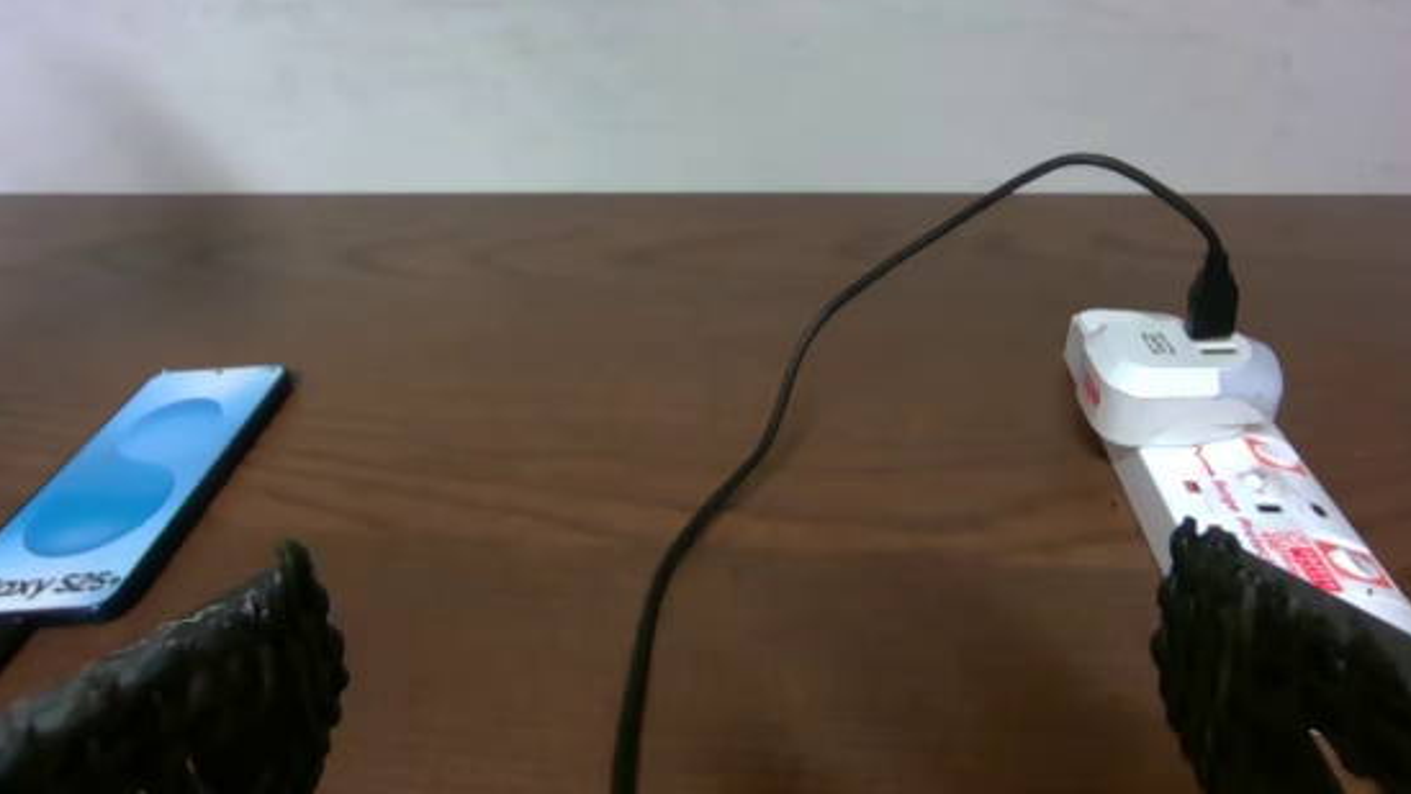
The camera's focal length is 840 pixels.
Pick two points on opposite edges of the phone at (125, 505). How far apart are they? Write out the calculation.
Actual size ≈ 15.4 cm
Endpoints: (11, 620), (265, 366)
Size in the image = √((265 - 11)² + (620 - 366)²) = 359 px
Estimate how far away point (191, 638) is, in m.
0.076
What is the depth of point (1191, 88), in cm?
55.4
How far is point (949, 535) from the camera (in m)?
0.323
